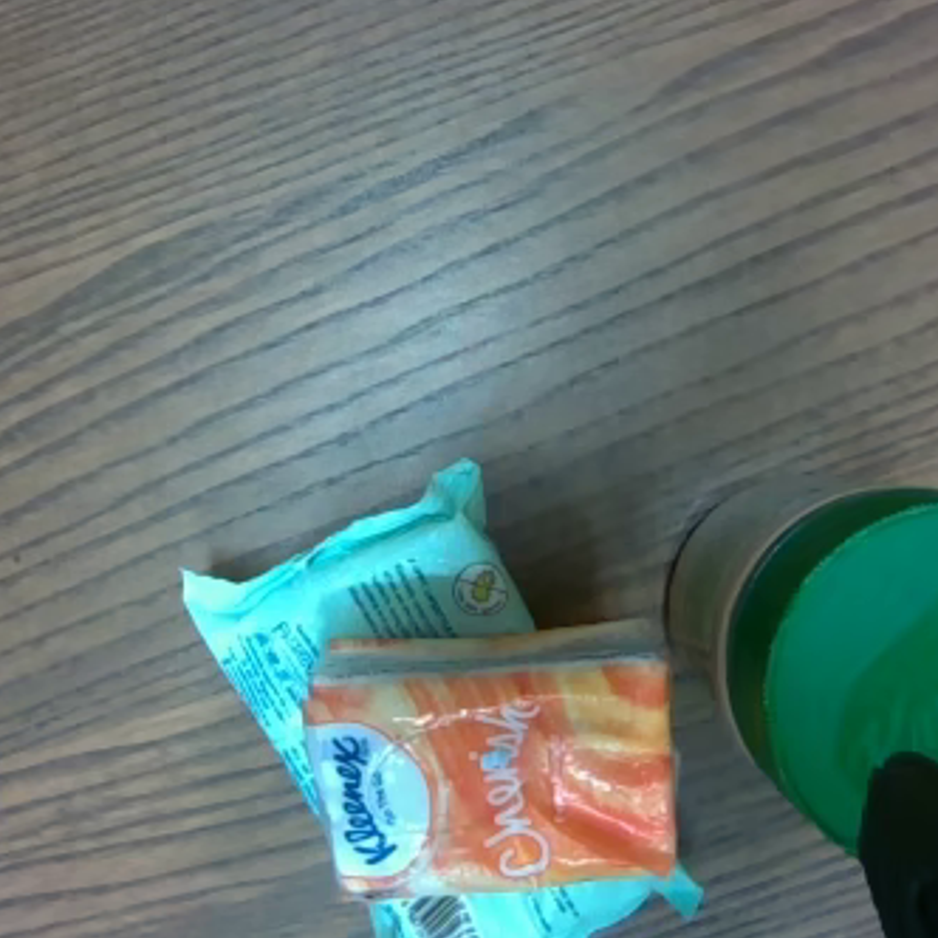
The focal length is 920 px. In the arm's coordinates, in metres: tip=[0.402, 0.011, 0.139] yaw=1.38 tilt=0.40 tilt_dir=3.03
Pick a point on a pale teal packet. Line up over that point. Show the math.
Pale teal packet: pixel (402, 577)
Going straight down, the gripper lands at: (449, 601)
Offset right in the image: about -0.010 m
Offset up in the image: about 0.006 m
Image right, in the arm's axes = (cos(yaw), sin(yaw)) = (cos(1.38), sin(1.38)) = (0.190, 0.982)
Image up, in the arm's axes = (-sin(yaw), cos(yaw)) = (-0.982, 0.190)
Move = offset right * image right + offset up * image up = -0.010 * (0.190, 0.982) + 0.006 * (-0.982, 0.190) = (-0.008, -0.009) m
Target = tip + move = (0.402, 0.011) + (-0.008, -0.009) = (0.394, 0.002) m
Length of the move = sqrt((-0.008)^2 + (-0.009)^2) = 0.012 m
Lined up already (within 0.02 m)? 0.012 < 0.02, so yes
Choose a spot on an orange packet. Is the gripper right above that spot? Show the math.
Orange packet: pixel (484, 735)
Going straight down, the gripper lands at: (449, 601)
Offset right in the image: about 0.008 m
Offset up in the image: about -0.024 m
Image right, in the arm's axes = (cos(yaw), sin(yaw)) = (cos(1.38), sin(1.38)) = (0.190, 0.982)
Image up, in the arm's axes = (-sin(yaw), cos(yaw)) = (-0.982, 0.190)
Move = offset right * image right + offset up * image up = 0.008 * (0.190, 0.982) + (-0.024) * (-0.982, 0.190) = (0.025, 0.003) m
Target = tip + move = (0.402, 0.011) + (0.025, 0.003) = (0.427, 0.014) m
Length of the move = sqrt(0.025^2 + 0.003^2) = 0.025 m
Lined up (within 0.02 m)? 0.025 >= 0.02, so no
